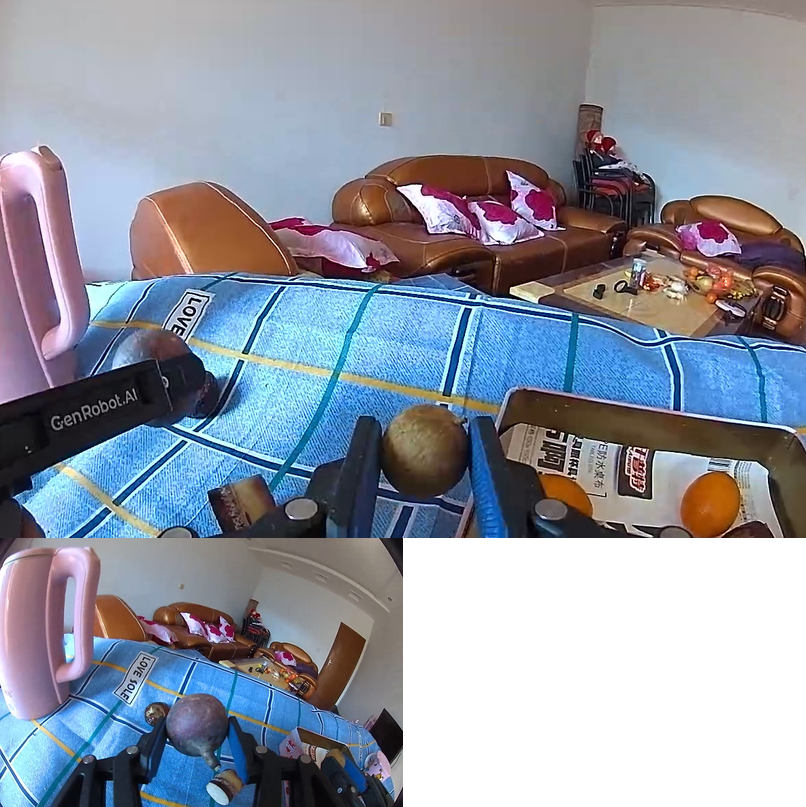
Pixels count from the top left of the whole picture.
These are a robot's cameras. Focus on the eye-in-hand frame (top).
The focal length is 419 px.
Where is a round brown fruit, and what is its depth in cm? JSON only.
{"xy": [425, 451], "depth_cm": 11.1}
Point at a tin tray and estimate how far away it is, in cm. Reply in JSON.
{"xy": [655, 417], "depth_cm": 21.2}
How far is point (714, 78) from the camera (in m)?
2.758
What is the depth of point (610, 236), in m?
2.971
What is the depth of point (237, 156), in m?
2.022
